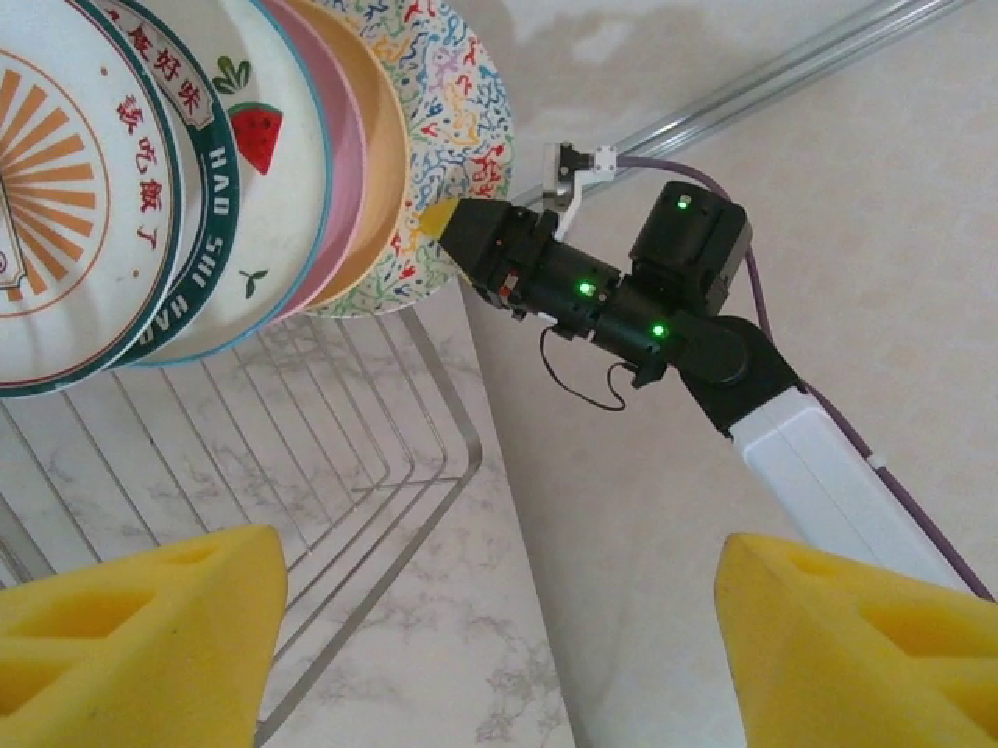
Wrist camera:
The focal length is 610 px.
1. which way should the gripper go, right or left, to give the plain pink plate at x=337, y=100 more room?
right
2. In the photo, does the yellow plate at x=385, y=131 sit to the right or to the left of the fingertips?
left
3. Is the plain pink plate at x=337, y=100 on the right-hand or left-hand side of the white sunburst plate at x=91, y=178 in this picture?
right
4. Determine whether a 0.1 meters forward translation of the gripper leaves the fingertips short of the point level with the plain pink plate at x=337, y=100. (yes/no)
yes
